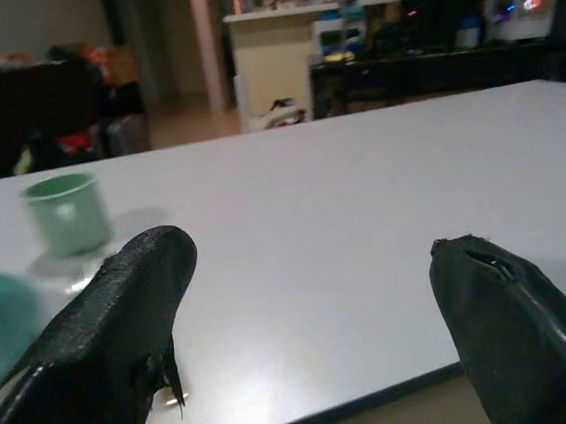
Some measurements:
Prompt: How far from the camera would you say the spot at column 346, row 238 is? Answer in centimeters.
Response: Around 37.2 cm.

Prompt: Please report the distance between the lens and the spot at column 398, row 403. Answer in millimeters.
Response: 218 mm or so.

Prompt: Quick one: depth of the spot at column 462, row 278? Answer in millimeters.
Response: Close to 83 mm.

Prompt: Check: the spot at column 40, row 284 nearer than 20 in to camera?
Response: yes

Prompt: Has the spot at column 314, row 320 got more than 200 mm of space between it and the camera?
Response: yes

